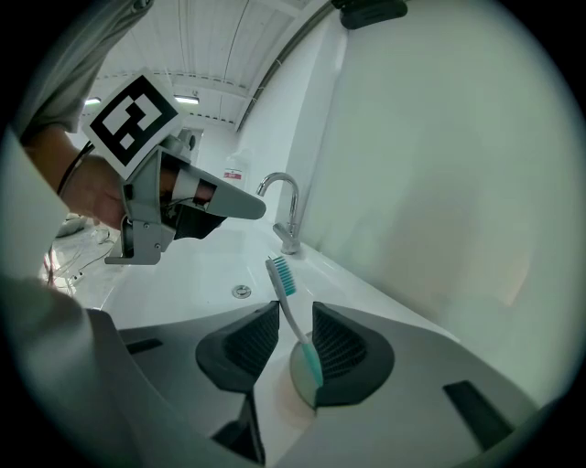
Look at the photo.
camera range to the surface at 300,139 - 24.4 inches
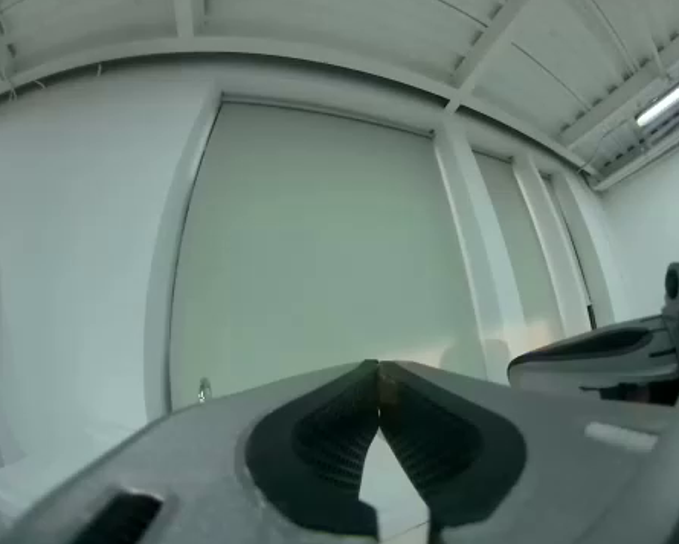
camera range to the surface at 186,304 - 35.3 inches
